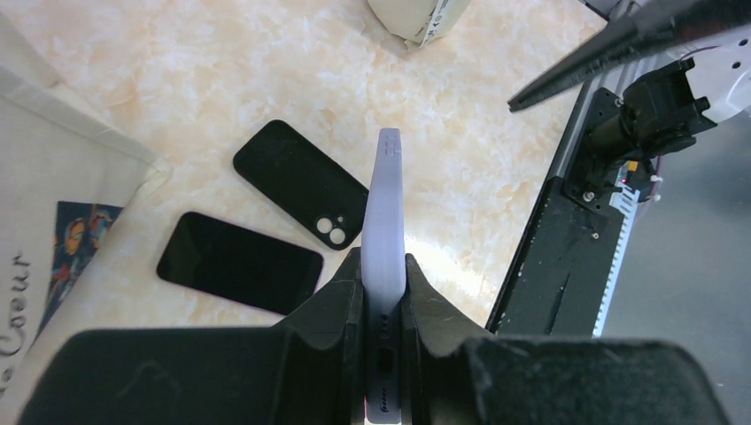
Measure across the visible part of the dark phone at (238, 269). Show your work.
Actual size: about 6.7 cm
Edge pixels: (229, 298), (251, 231)
Size in pixels = sqrt((251 - 229)^2 + (298 - 231)^2) = 71 px
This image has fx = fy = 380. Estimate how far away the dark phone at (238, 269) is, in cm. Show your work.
Distance = focal length * actual size / size in pixels = 380 * 6.7 / 71 = 35.9 cm
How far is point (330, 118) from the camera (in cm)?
44.5
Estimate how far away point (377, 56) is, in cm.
48.4
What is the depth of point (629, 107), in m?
0.441
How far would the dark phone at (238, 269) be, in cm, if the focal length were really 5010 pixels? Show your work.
Distance = focal length * actual size / size in pixels = 5010 * 6.7 / 71 = 472.8 cm
